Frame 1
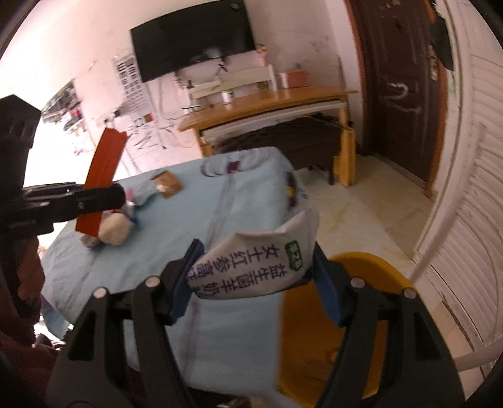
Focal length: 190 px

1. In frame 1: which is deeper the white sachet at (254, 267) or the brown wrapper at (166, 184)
The brown wrapper
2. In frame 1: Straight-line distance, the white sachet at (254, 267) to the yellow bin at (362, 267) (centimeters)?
Around 25.3 cm
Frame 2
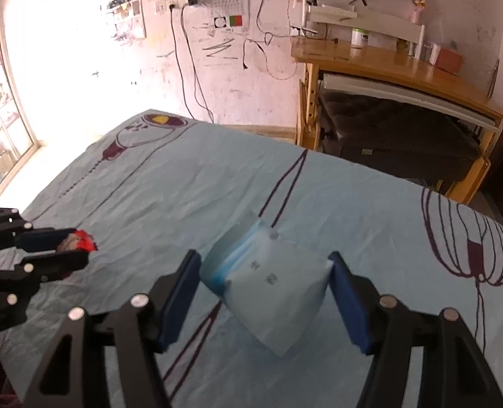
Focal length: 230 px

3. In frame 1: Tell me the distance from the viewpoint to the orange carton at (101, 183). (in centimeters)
Around 11.8 cm
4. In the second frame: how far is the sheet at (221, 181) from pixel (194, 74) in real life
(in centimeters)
Around 142.9 cm
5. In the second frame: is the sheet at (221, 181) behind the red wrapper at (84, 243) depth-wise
Yes
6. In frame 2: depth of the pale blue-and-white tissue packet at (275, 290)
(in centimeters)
Around 10.0 cm
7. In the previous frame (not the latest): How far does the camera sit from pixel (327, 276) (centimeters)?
Around 8.0 cm
